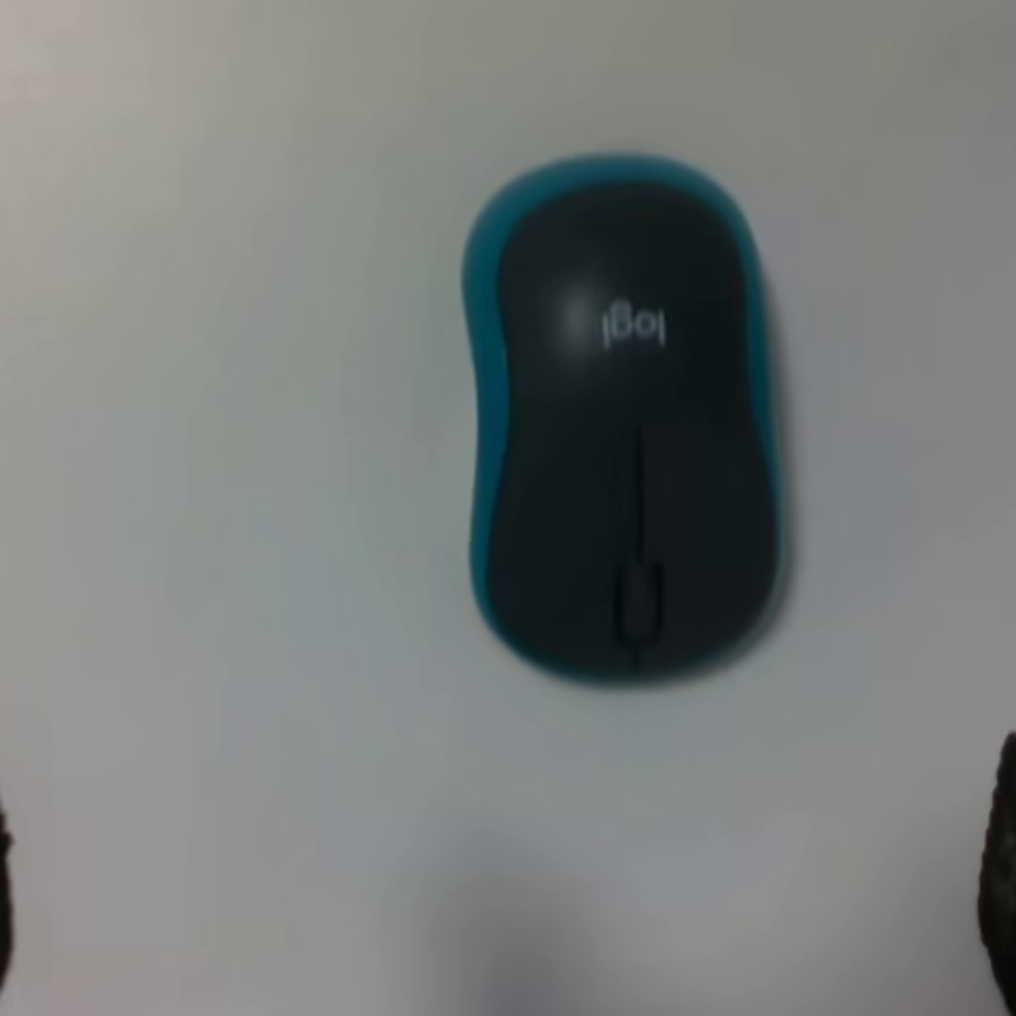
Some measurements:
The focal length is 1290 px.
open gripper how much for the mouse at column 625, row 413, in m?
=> About 0.05m, judging by the image.
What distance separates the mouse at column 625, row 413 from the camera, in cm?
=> I'd estimate 21cm.
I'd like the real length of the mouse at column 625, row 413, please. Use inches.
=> Maybe 4in.
